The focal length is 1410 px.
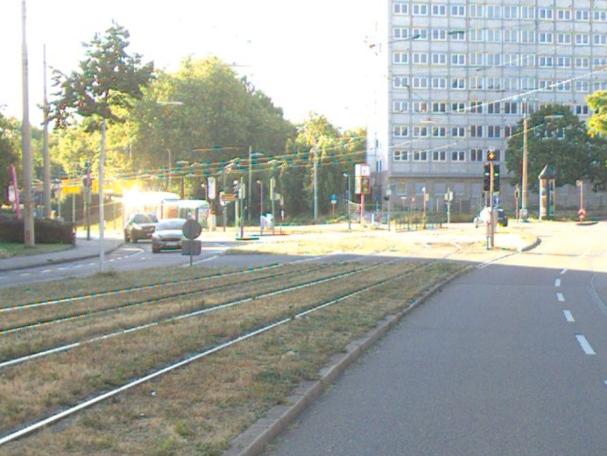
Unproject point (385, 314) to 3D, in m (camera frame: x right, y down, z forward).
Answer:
(1.34, 1.33, 22.97)

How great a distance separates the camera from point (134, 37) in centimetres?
3554

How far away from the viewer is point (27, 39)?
62572mm

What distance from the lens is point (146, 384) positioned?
12.2m

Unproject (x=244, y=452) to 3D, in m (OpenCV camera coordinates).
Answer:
(-0.37, 1.36, 9.17)

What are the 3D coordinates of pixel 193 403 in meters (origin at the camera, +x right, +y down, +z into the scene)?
(-0.84, 1.29, 11.13)

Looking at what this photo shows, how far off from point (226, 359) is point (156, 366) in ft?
3.37

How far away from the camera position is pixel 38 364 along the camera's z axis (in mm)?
13644

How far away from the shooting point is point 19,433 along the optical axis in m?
9.58

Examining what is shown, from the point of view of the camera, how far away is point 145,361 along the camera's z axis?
1394 cm

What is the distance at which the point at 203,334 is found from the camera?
57.0 ft

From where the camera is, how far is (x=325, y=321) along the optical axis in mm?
20005

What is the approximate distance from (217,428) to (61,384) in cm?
249

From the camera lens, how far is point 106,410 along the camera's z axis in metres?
10.7
